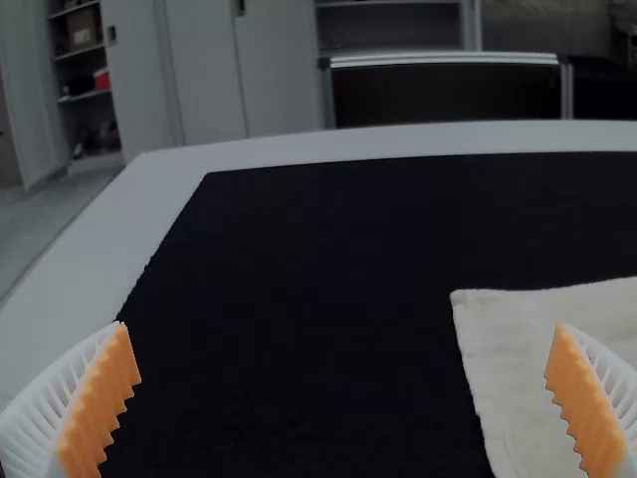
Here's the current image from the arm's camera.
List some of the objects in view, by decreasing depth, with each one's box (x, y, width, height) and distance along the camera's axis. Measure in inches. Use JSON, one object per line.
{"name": "white cabinet", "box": [317, 0, 165, 57], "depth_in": 144.1}
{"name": "red object", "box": [96, 73, 14, 17], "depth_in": 138.9}
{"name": "white cabinet", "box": [164, 0, 157, 144], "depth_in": 134.7}
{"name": "cardboard box", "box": [67, 7, 31, 44], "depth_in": 130.3}
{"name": "white cabinet", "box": [101, 0, 74, 163], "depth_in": 129.7}
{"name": "white cabinet", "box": [0, 0, 70, 188], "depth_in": 128.8}
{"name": "black cloth", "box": [101, 153, 536, 325], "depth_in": 19.1}
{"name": "white cloth", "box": [451, 278, 186, 200], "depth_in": 17.0}

